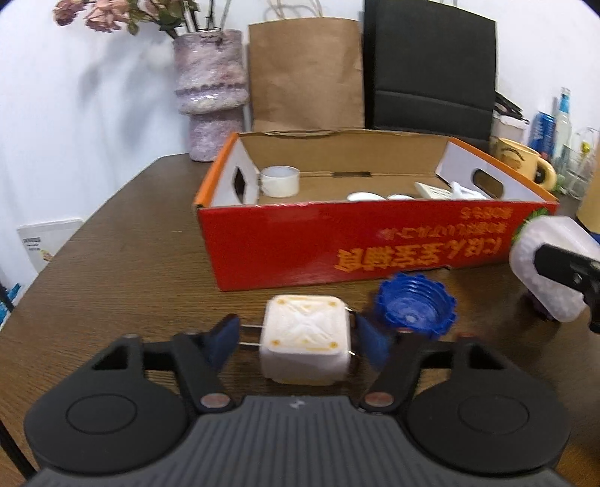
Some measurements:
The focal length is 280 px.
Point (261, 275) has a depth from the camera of 196 millimetres.
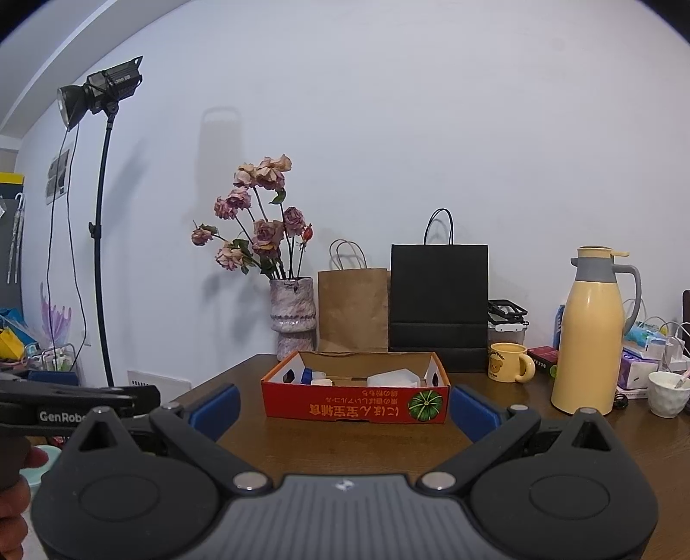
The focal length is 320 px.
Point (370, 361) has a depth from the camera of 753 millimetres.
